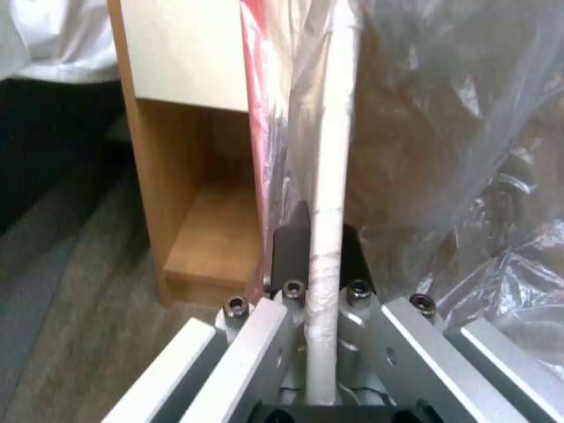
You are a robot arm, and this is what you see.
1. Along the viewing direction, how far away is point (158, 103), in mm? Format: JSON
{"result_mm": 389}
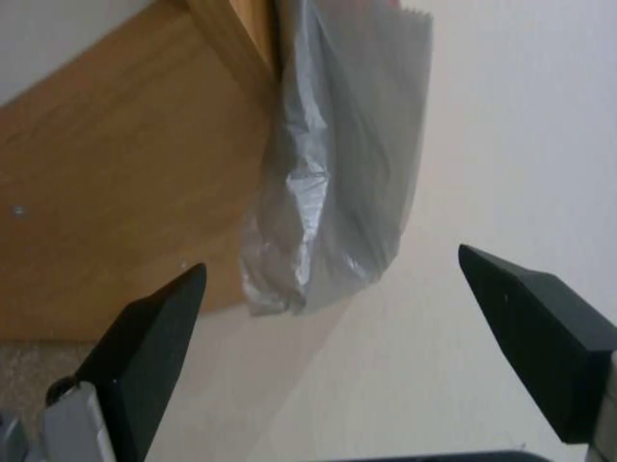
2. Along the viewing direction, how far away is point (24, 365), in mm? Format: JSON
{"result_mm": 401}
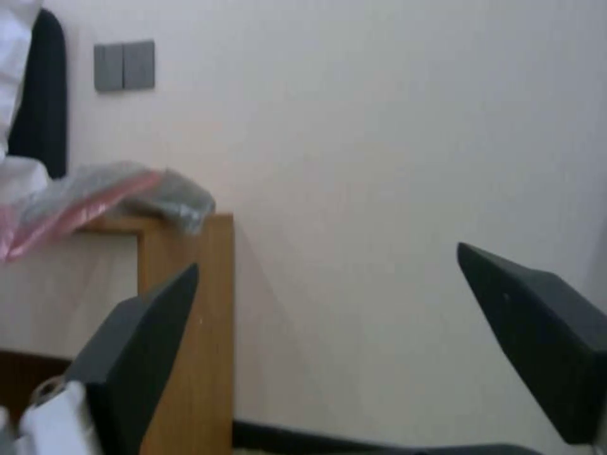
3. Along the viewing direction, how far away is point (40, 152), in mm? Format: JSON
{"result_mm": 807}
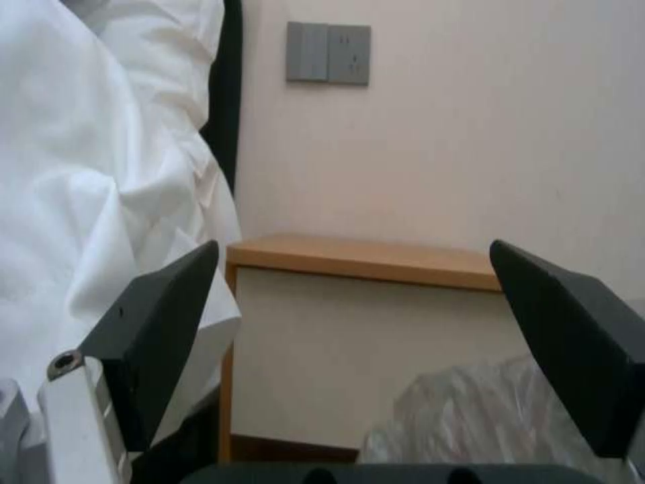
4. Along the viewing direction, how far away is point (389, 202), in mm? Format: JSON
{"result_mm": 692}
